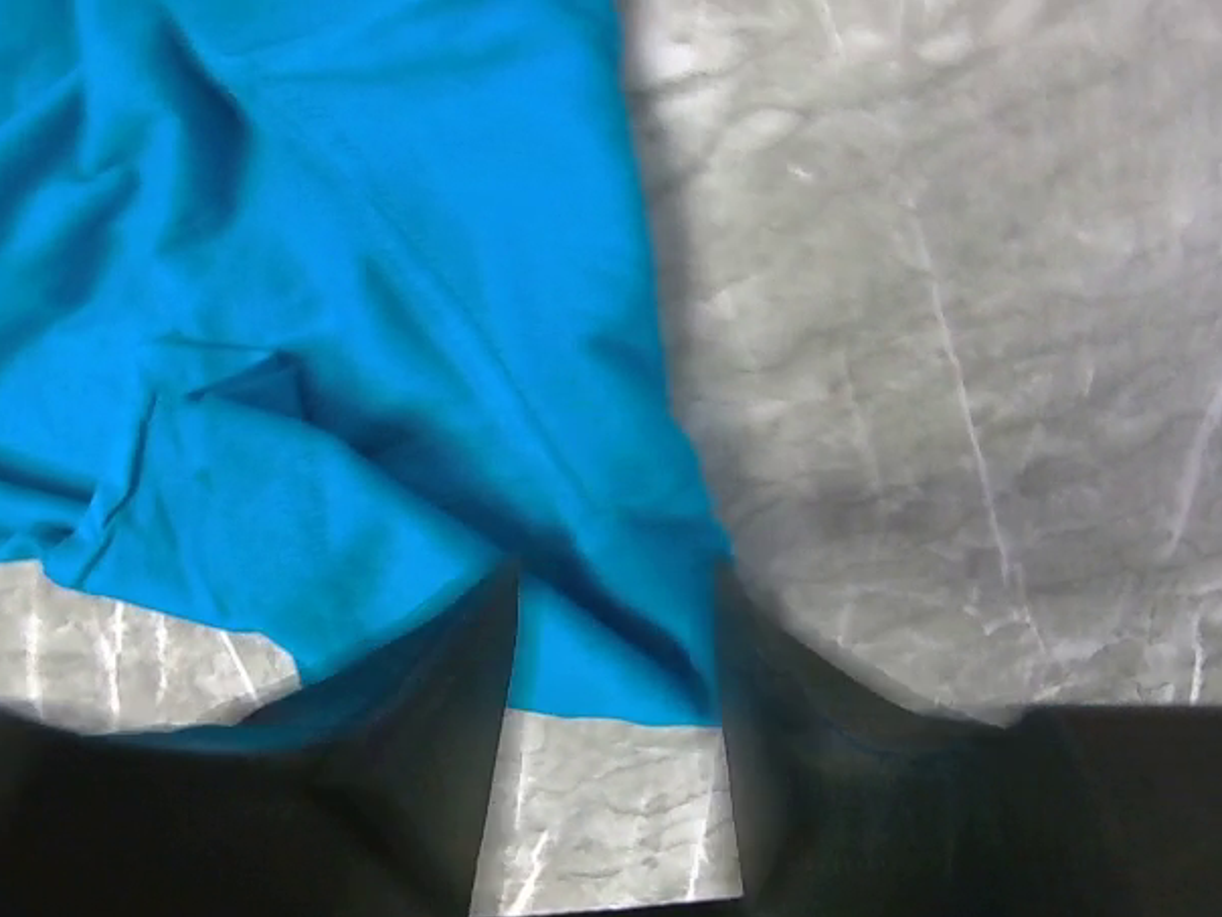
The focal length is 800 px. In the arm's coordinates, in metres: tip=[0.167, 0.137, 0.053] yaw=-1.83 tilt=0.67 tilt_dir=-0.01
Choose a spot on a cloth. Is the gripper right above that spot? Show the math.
Cloth: pixel (322, 355)
Spot straight below the gripper: (647, 525)
Gap right in the picture ≈ -0.082 m
Gap up in the picture ≈ 0.037 m
Picture right, in the arm's axes = (cos(yaw), sin(yaw)) = (cos(-1.83), sin(-1.83)) = (-0.256, -0.967)
Picture up, in the arm's axes = (-sin(yaw), cos(yaw)) = (0.967, -0.256)
Move = gap right × picture right + gap up × picture up = -0.082 × (-0.256, -0.967) + 0.037 × (0.967, -0.256) = (0.057, 0.070) m
Target = tip + move = (0.167, 0.137) + (0.057, 0.070) = (0.224, 0.207) m
Length of the move = √(0.057² + 0.070²) = 0.090 m
Lined up (within 0.02 m)? 0.090 ≥ 0.02, so no
